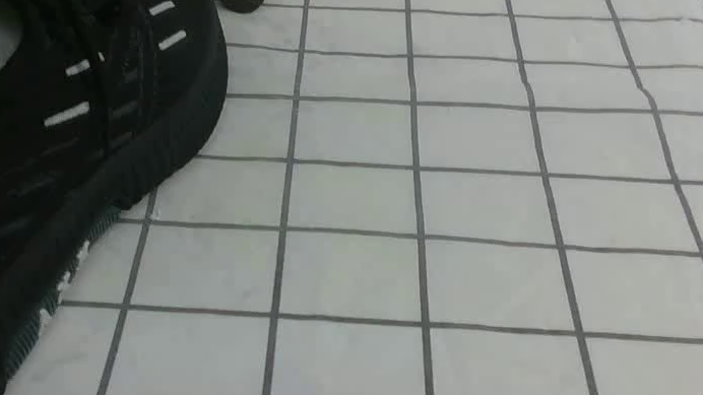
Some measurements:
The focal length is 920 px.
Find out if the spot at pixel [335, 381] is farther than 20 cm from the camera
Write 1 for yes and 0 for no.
1
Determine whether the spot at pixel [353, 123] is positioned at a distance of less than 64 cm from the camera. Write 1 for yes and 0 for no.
1
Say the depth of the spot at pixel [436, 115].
43.0 cm
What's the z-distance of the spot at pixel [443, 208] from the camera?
37.9 cm
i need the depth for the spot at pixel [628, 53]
47.6 cm
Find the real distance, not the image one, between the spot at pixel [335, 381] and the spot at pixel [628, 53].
25.7 cm
